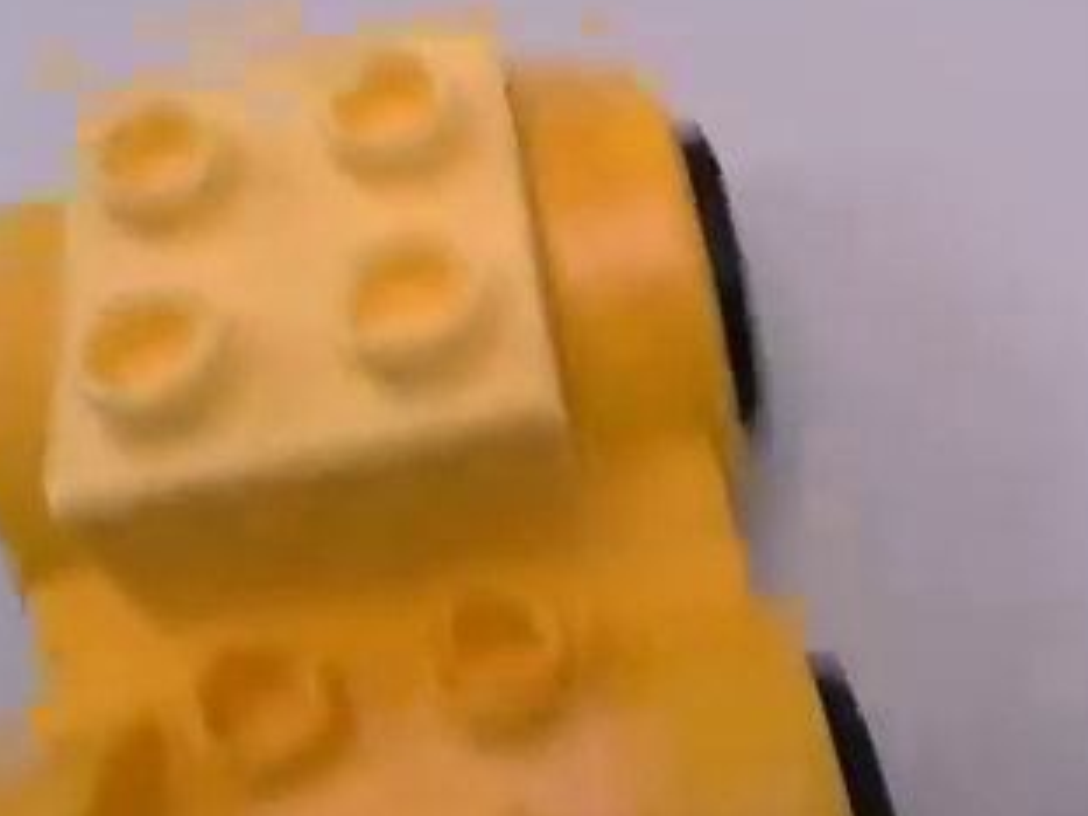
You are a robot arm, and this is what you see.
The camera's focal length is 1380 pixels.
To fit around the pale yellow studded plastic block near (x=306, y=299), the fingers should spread 3.1 cm.
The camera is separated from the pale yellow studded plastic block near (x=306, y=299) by 8.7 cm.
